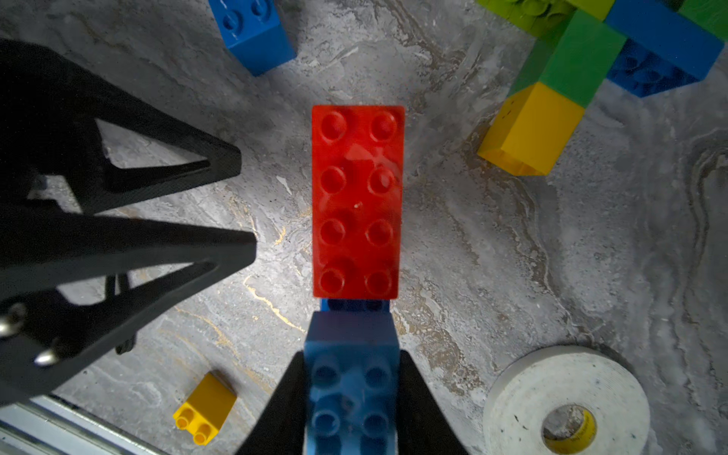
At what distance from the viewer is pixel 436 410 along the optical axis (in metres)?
0.067

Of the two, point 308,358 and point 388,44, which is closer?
point 308,358

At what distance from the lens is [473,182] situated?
0.182 m

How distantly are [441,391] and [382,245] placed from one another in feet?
0.587

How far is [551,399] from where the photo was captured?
19.4 cm

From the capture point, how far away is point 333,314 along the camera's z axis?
3.87 inches

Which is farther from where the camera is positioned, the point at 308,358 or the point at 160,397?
the point at 160,397

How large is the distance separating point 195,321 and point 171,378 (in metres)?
0.054

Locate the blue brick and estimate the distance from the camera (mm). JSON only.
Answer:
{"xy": [351, 397], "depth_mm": 84}

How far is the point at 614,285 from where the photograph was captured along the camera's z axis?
0.627 ft

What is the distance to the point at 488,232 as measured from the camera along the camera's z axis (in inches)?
7.36

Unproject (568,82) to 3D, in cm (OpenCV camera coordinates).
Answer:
(12.0, -7.3, 14.2)

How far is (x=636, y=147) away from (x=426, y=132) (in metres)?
0.146

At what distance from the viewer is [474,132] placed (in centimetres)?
17.7

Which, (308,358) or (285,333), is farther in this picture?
(285,333)

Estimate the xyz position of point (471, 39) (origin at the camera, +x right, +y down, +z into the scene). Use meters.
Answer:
(0.079, -0.113, 0.168)

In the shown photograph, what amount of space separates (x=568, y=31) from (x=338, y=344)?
0.189 metres

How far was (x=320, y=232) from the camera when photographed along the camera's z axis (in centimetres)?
9.0
